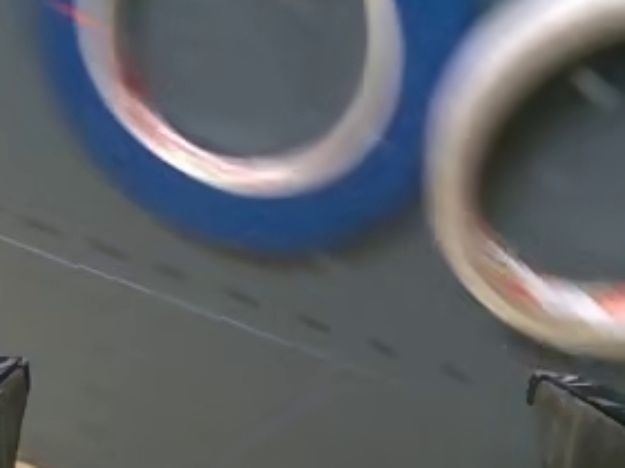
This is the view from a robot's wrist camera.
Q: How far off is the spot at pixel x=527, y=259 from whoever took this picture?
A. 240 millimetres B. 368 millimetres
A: A. 240 millimetres
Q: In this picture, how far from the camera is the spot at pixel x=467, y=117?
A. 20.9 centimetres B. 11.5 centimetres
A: A. 20.9 centimetres
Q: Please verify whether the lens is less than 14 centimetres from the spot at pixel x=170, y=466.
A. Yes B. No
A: B. No
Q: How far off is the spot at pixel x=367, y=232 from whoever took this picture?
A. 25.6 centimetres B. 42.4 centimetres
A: A. 25.6 centimetres
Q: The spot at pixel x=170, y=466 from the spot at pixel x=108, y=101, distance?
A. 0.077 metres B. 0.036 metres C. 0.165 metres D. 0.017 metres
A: C. 0.165 metres
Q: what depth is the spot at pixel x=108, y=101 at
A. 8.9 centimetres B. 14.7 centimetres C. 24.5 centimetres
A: C. 24.5 centimetres
